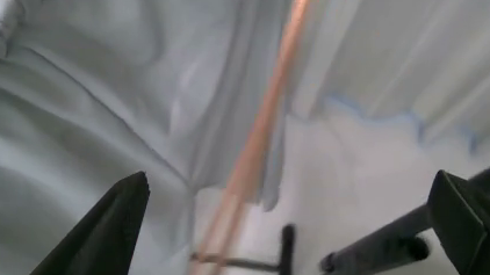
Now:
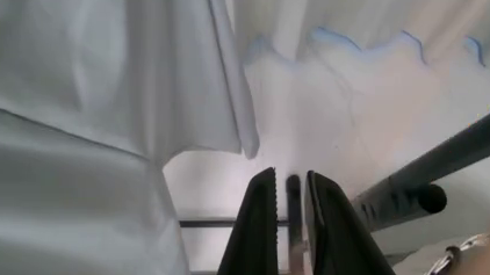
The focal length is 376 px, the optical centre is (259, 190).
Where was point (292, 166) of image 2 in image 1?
[291, 219]
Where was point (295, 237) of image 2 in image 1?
out of view
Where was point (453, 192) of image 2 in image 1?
[436, 263]
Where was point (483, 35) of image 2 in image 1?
[477, 127]
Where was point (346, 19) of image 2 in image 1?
[356, 92]
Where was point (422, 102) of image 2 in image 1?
[415, 176]
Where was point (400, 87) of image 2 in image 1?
[397, 159]
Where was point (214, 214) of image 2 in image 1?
[208, 249]
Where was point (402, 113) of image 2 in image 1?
[396, 183]
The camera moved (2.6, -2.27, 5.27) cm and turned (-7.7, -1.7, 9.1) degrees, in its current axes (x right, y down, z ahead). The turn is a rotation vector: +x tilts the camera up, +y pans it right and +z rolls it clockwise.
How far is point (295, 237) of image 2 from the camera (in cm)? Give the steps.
In image 1: out of view, so can't triangulate
Depth by eye ≈ 98.3 cm
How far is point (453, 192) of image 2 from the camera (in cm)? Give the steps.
In image 1: (436, 263)
Lens distortion: small
With the camera's turn undone = (436, 263) rotated by (7.7, 1.7, -9.1) degrees = (453, 183)
Disparity in y = 183 − 192 = -9 px, too small to triangulate
Depth by eye ≈ 105.1 cm
